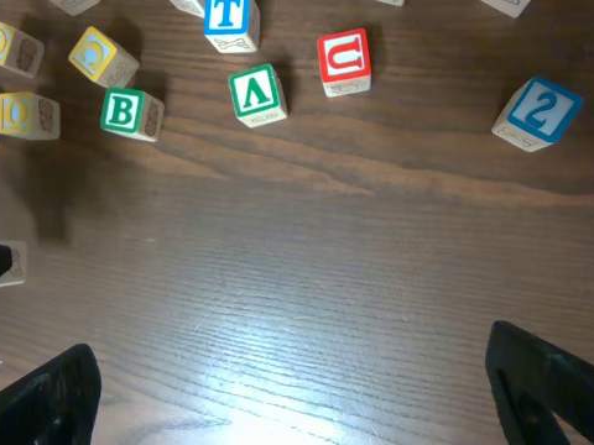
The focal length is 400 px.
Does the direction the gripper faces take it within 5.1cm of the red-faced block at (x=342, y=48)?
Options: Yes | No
No
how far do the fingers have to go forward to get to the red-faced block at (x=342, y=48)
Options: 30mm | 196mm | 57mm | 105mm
196mm
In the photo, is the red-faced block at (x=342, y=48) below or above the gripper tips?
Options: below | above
above
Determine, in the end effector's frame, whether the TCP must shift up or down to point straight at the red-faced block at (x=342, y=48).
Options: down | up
up
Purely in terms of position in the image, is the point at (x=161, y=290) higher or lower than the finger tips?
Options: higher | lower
higher
